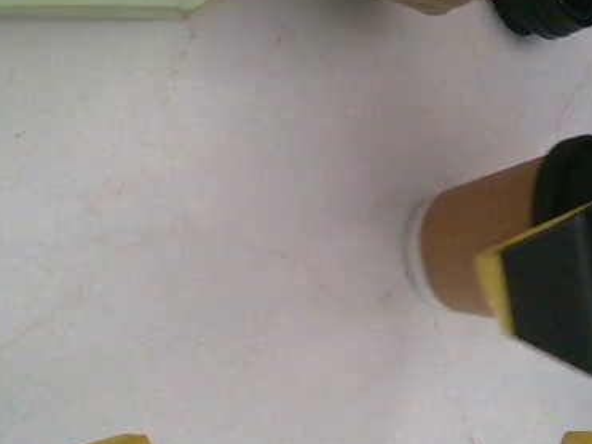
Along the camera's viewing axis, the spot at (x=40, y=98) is 0.22 m out.
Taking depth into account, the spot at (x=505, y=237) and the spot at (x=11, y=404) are 0.20 m apart.
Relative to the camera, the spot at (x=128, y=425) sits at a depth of 0.22 m.
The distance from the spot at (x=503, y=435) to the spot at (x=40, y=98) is 0.30 m.
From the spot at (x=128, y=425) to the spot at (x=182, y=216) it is 0.08 m.
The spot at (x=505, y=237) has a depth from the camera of 0.27 m.
